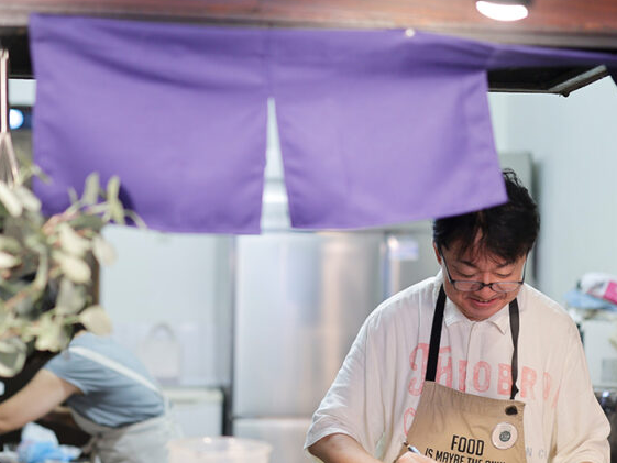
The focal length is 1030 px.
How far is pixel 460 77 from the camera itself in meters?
2.62

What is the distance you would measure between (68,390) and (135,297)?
2480mm

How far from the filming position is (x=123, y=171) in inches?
97.8

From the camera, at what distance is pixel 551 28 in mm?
2714

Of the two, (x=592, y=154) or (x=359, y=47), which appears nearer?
(x=359, y=47)

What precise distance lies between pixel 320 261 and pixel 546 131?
1726mm

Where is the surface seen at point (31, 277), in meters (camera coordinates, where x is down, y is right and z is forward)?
(0.13, -0.80, 2.92)

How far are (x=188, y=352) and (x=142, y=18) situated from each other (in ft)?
14.4

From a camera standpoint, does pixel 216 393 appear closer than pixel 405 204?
No

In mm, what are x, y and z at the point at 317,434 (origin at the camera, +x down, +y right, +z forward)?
(628, 27, 3162)

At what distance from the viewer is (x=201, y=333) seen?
22.1ft

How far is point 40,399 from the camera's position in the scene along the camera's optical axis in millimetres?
4241

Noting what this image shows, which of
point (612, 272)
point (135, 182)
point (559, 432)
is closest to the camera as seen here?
point (135, 182)

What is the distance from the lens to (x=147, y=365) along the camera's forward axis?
21.4 ft

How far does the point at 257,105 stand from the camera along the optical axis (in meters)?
2.56

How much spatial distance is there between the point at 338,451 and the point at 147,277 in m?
3.89

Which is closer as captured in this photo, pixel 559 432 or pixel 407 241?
pixel 559 432

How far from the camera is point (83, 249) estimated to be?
209cm

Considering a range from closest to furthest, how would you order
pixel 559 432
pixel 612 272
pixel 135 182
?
1. pixel 135 182
2. pixel 559 432
3. pixel 612 272

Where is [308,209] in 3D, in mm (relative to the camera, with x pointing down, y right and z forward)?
(-54, -1, 2545)

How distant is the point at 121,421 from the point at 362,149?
2.32m

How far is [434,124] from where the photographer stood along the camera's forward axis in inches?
103

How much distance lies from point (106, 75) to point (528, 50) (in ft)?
3.42
